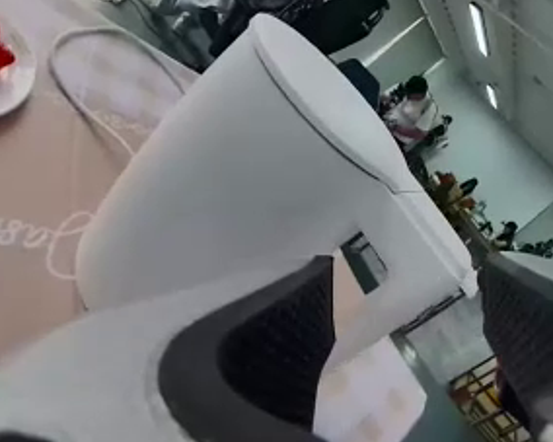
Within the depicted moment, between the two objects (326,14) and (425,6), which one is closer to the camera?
(326,14)

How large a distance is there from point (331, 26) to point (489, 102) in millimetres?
4410

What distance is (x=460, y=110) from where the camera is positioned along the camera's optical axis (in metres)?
4.174

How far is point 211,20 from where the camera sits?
1.350 m

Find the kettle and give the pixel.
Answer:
(254, 168)

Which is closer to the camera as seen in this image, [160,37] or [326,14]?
[326,14]

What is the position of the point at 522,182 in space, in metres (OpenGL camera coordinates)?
(3.770, 0.362, -3.557)

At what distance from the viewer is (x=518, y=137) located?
3542 mm

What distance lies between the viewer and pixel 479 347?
314.9 cm

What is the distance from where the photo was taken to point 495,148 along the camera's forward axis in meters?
3.811

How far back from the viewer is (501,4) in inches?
74.85

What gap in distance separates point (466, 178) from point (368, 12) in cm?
408.5

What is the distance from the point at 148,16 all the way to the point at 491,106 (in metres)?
5.031

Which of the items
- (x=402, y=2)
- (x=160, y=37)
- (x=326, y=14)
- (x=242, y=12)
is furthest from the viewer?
(x=402, y=2)

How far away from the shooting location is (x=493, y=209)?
388.6cm

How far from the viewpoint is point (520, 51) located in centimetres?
245.1

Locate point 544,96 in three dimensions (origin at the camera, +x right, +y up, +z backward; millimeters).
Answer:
(3642, 1547, -2667)

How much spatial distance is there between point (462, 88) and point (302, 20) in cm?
455.0
